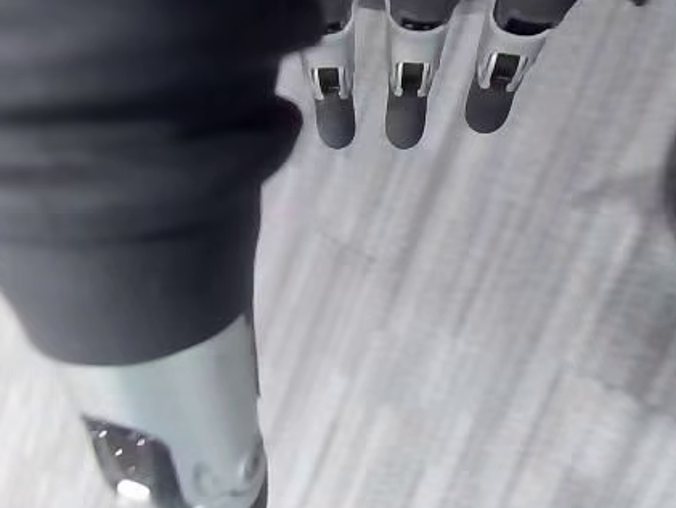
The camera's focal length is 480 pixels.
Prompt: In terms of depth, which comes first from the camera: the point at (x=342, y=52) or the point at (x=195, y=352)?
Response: the point at (x=195, y=352)

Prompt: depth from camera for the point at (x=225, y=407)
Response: 6.9cm

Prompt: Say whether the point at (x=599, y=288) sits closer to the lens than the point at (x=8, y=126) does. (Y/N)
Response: N

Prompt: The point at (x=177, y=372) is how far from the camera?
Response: 6.3cm

